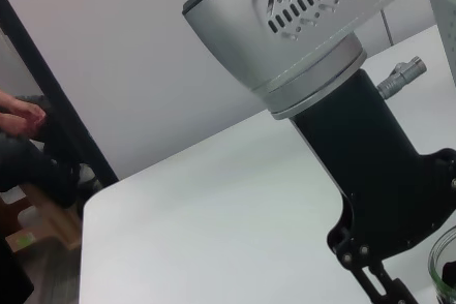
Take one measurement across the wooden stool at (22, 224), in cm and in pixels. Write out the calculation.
Actual size ≈ 23.5 cm
Endpoints: (18, 250), (29, 184)
Size in the image = √((29 − 18)² + (250 − 184)²) = 67 px
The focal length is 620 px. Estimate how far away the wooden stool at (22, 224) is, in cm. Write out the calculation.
Depth = focal length × actual size ÷ size in the image = 620 × 23.5 ÷ 67 = 217.5 cm
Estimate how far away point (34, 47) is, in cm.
71.3
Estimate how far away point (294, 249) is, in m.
0.49
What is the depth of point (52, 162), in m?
2.22
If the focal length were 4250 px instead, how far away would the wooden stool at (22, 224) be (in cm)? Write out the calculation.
Depth = focal length × actual size ÷ size in the image = 4250 × 23.5 ÷ 67 = 1490.7 cm
